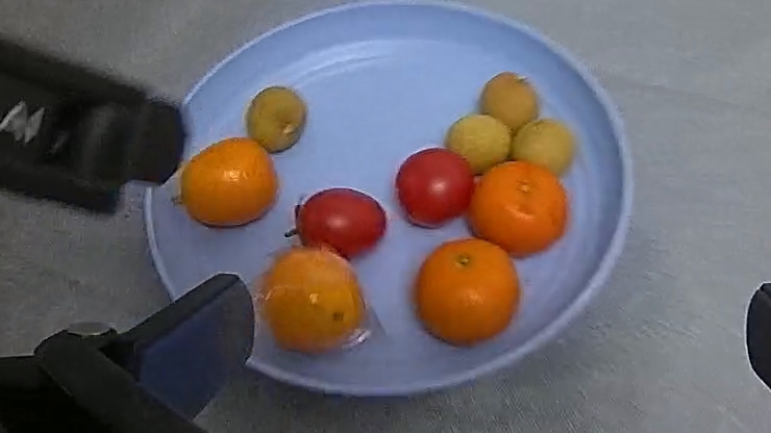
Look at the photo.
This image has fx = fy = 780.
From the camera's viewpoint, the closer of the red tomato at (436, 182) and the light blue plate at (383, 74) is the red tomato.
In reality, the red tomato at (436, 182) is 0.03 m wide.
